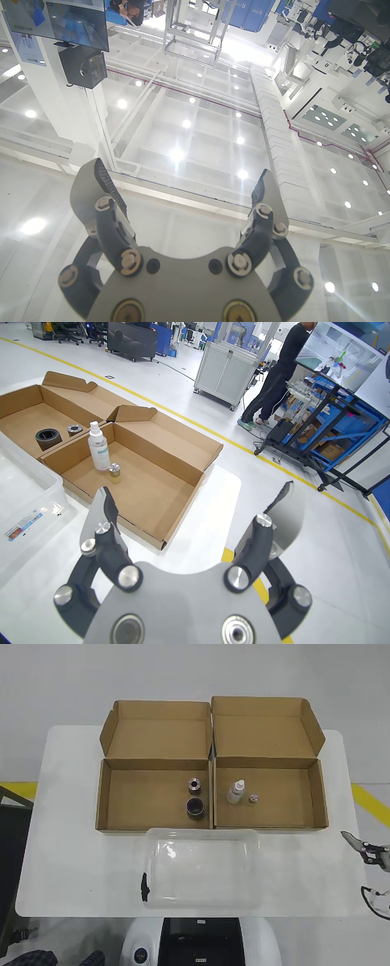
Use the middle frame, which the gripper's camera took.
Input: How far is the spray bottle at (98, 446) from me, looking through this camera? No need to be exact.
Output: Approx. 34 centimeters.
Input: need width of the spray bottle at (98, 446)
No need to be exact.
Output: Approx. 4 centimeters.
